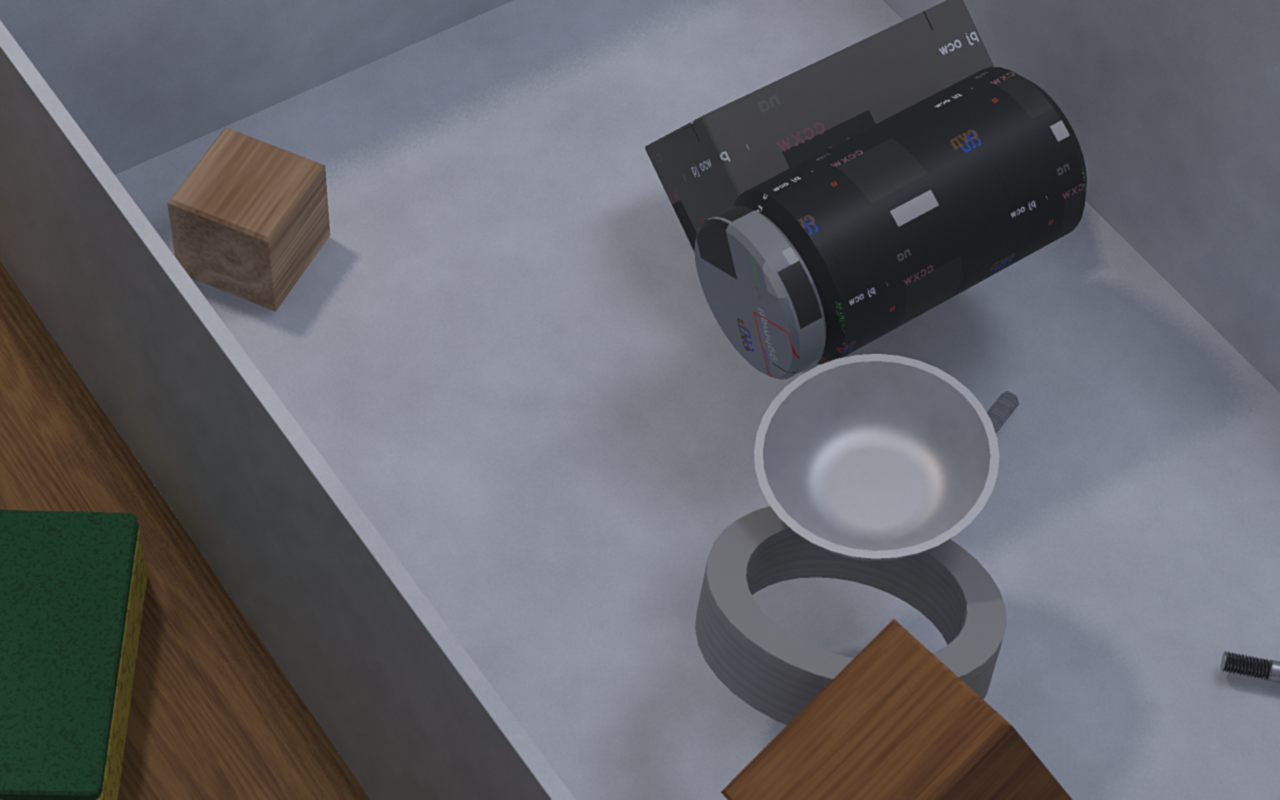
**Question:** Report the depth value at point <261, 171>. Give it in centimetres. Answer in JSON.
**Answer:** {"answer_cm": 102.4}

**Question:** I'd like the distance from the camera to the bolt @ <1250, 666>. Give it in centimetres. Answer in JSON.
**Answer:** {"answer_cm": 94.8}

**Question:** Is it more than 60 centimeters from the camera to the jar @ <891, 222>? Answer in JSON.
**Answer:** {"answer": true}

**Question:** Is the cube @ <250, 218> less than 170 centimeters from the camera? Answer in JSON.
**Answer:** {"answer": true}

**Question:** Depth reading at the bowl @ <876, 457>? Give it in centimetres. Answer in JSON.
**Answer:** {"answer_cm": 92.3}

**Question:** What depth would a depth sensor at the camera report for point <657, 124>? Give it in centimetres. Answer in JSON.
**Answer:** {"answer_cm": 111.0}

**Question:** Give me the range from the camera to point <0, 563>. Give it in centimetres. Answer in JSON.
**Answer:** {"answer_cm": 92.0}

